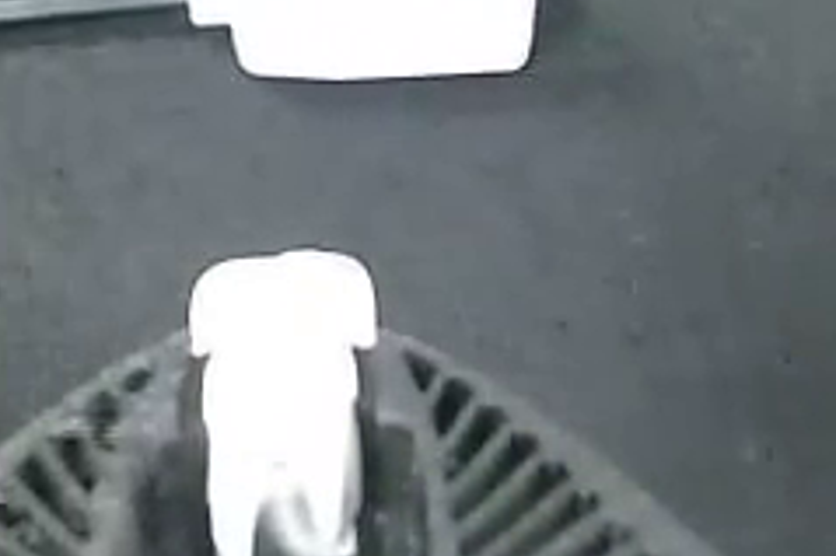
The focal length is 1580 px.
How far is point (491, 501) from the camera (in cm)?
10.5
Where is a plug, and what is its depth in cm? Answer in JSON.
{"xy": [278, 316], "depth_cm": 12.8}
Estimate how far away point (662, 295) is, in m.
0.24
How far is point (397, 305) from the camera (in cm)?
24.3
